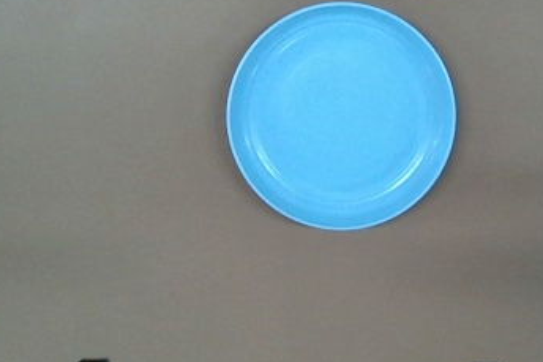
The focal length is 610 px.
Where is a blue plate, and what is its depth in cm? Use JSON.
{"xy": [341, 98], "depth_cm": 54.5}
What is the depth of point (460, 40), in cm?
53.8
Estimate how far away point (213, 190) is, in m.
0.56
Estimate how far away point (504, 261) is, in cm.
57.4
